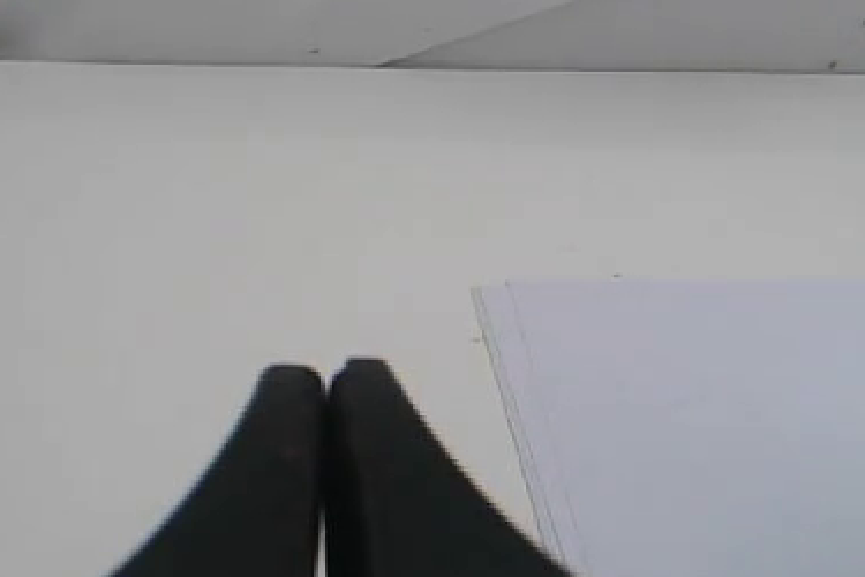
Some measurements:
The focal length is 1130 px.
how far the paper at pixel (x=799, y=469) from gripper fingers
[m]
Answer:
Approximately 0.343 m.
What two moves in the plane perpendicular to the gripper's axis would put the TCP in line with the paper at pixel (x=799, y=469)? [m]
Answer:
Right: 0.171 m, down: 0.166 m.
